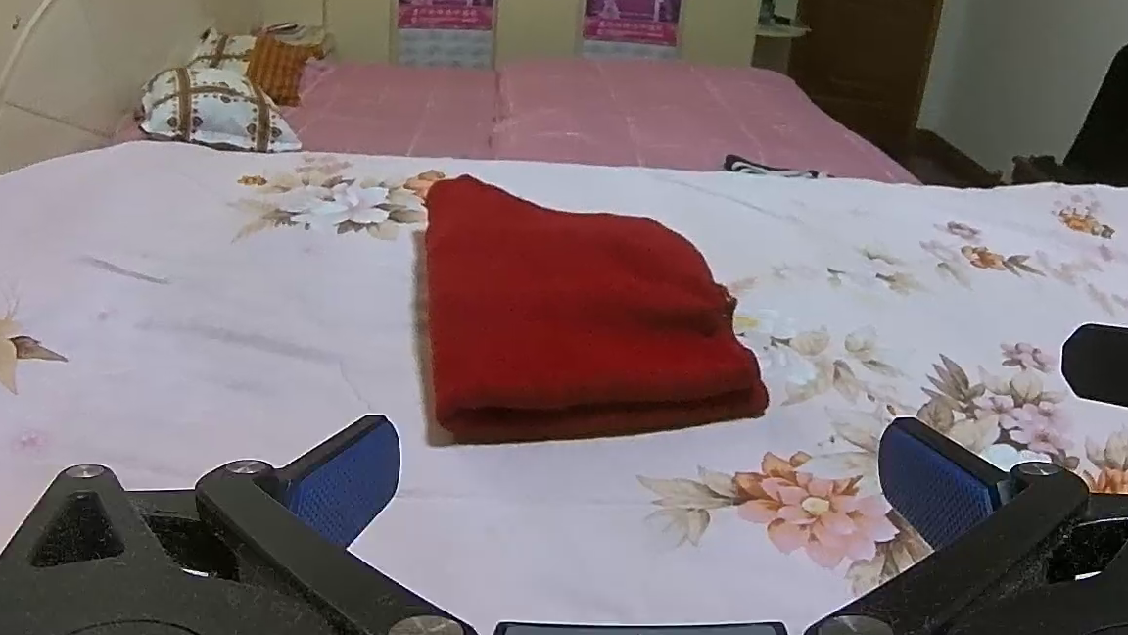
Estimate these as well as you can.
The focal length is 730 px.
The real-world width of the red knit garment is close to 21 centimeters.
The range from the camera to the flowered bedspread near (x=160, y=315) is 48 centimeters.
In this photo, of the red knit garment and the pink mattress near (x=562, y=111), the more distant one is the pink mattress.
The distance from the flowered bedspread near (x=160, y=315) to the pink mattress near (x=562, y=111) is 141 centimeters.
